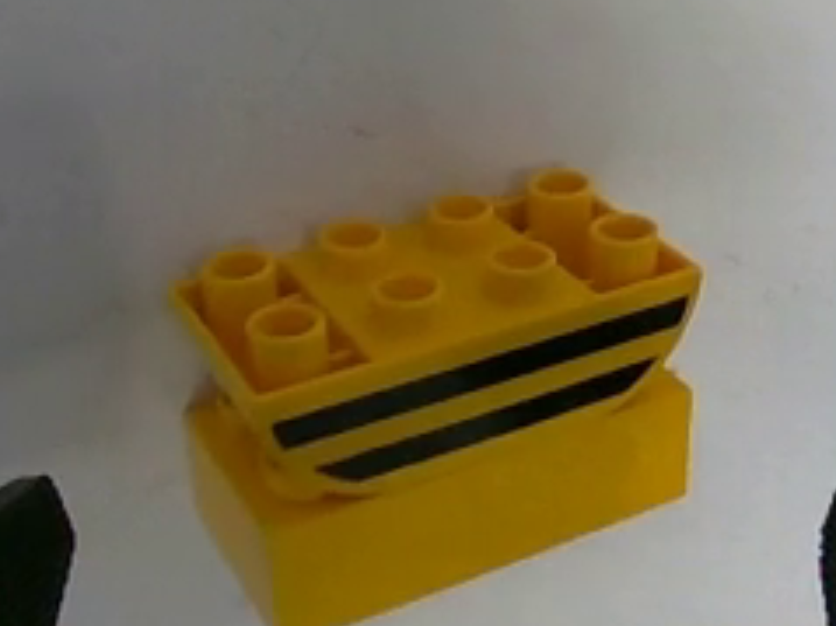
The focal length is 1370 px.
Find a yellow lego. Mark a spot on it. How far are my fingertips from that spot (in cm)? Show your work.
Where the fingertips would meet: at (437, 507), depth ~ 14.9 cm
Yellow lego: at (445, 396), depth ~ 16.6 cm
Forward = object depth - fingertip depth = 16.6 - 14.9 = 1.7 cm
Right of the fingertips ~ 0.0 cm
Down from the fingertips ~ -1.1 cm
Straight-line distance = sqrt(forward**2 + right**2 + down**2) = sqrt(1.7**2 + 0.0**2 + (-1.1)**2) = 2.0 cm
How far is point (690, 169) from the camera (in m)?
0.210
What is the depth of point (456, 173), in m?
0.189
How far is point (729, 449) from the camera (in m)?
0.248
